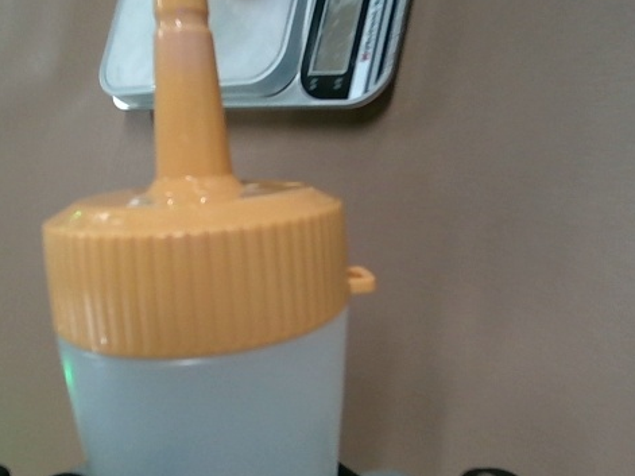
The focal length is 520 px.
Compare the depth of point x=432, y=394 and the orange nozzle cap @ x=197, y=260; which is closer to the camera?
The orange nozzle cap @ x=197, y=260

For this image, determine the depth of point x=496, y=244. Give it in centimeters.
24.0 centimeters

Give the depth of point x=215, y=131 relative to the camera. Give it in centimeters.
8.8 centimeters

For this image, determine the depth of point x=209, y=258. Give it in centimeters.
7.2 centimeters

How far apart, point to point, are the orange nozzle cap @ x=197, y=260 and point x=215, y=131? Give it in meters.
0.027 meters

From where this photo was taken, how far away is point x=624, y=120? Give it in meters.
0.230 meters

